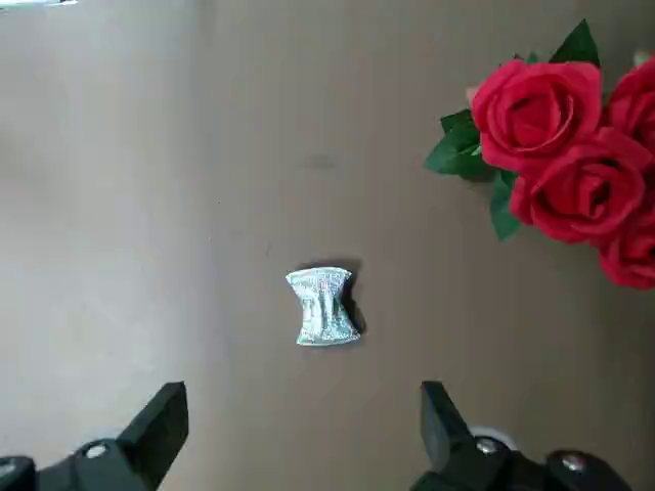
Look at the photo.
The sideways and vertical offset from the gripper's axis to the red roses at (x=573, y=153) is 14.2 cm to the right and 9.8 cm up.
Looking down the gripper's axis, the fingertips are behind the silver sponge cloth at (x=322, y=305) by 41.4 cm.
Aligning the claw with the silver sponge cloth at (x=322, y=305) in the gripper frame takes 0.2 cm to the left and 7.8 cm down.
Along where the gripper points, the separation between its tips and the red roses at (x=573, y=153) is 7.2 cm.
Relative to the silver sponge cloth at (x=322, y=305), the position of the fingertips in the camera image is lower.
